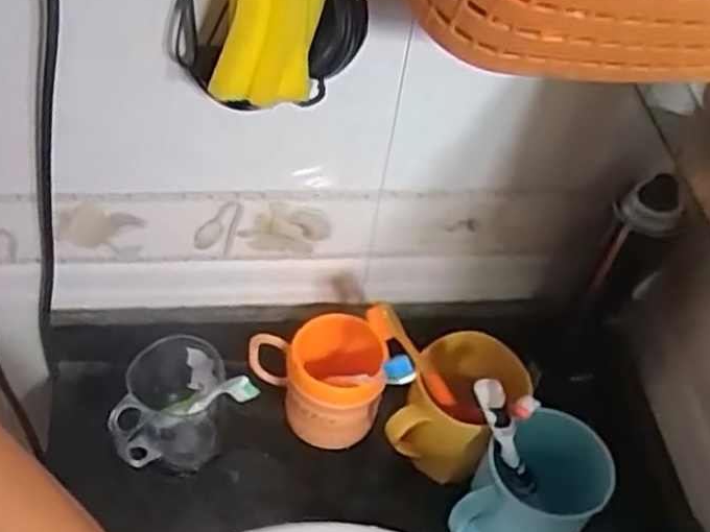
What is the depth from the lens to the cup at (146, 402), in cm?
59.8
